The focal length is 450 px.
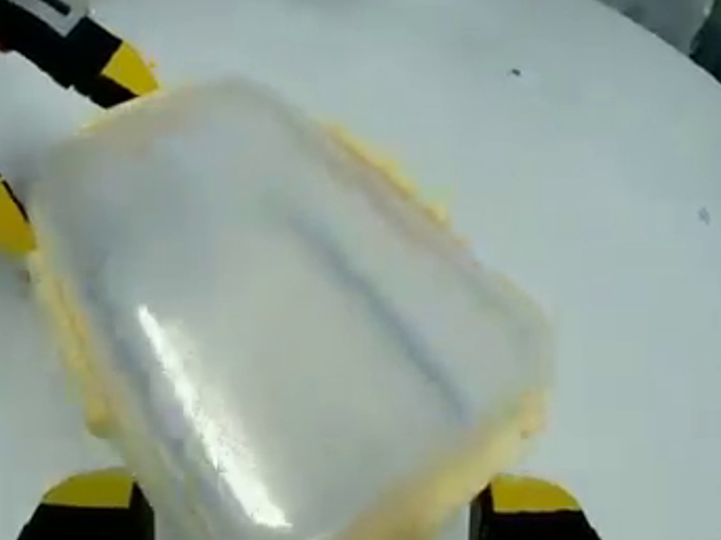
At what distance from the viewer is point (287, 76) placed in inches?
12.24

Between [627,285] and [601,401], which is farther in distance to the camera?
[627,285]

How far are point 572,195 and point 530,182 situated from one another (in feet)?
0.102

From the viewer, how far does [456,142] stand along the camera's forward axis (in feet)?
0.928

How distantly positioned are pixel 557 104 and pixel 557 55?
133mm

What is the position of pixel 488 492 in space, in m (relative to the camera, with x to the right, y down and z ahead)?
(0.030, 0.049, 0.088)

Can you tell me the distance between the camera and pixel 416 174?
0.257 m

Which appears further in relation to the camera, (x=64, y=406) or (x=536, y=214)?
(x=536, y=214)

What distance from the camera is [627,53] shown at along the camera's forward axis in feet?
1.664

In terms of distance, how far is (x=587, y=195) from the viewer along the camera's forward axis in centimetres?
27.0

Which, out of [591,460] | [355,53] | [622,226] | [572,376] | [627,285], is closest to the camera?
[591,460]

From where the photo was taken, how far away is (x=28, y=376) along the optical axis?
0.495ft

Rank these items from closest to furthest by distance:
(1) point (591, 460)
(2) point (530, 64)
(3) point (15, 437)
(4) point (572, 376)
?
(3) point (15, 437)
(1) point (591, 460)
(4) point (572, 376)
(2) point (530, 64)

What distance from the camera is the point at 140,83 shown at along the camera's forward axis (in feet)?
0.546

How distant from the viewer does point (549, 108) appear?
1.106 ft

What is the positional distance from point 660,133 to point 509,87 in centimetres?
17.6

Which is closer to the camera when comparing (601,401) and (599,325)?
(601,401)

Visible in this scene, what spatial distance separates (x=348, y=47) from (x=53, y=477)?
0.373 metres

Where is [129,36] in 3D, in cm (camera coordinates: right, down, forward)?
(-21.8, -23.2, 35.1)

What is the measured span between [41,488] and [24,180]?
0.195 m

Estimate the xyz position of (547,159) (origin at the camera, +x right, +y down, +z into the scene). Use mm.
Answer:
(132, -76, 287)

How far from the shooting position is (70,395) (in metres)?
0.150

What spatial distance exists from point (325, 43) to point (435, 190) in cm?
19.9
